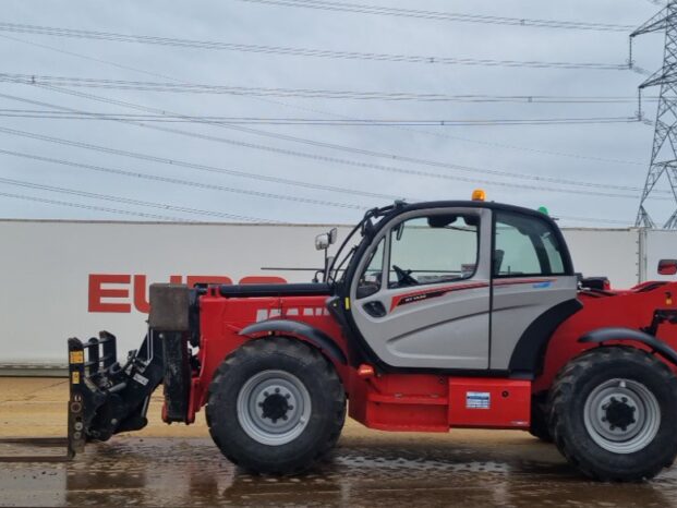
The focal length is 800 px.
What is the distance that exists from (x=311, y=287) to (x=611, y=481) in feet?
9.44

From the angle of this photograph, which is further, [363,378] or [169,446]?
[169,446]

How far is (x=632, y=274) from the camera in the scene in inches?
494

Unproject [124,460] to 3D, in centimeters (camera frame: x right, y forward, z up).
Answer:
(-185, 695, -179)

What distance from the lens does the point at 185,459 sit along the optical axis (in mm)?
7057

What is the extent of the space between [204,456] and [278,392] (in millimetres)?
1364

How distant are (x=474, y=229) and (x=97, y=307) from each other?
26.0 ft

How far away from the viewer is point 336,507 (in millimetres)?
5504

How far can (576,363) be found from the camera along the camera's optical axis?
627 cm

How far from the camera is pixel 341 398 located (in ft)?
20.5

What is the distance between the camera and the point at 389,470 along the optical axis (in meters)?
6.71

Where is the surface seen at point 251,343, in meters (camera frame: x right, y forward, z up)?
(-0.69, 6.39, -0.72)

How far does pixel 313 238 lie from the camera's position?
1260 centimetres

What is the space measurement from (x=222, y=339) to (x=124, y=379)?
3.06 ft

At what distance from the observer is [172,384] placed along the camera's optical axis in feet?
21.8

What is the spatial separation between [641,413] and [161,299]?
3.95m

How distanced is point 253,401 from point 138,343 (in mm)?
6631

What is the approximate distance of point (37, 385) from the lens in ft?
39.5

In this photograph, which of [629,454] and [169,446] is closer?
[629,454]

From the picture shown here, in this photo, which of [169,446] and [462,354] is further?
[169,446]

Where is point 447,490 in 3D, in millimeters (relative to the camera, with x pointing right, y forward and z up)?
(821, 6031, -1777)
